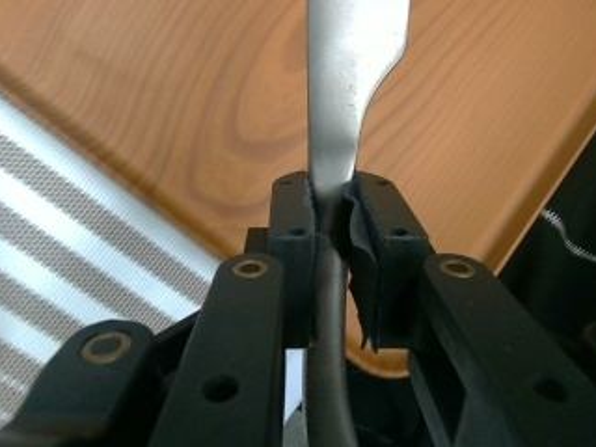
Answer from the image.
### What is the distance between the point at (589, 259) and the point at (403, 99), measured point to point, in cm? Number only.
15.6

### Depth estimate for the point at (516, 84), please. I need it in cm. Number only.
22.3

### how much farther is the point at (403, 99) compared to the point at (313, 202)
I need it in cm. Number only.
10.2

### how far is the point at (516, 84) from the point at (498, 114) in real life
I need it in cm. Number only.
2.1

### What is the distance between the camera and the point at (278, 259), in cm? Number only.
8.1

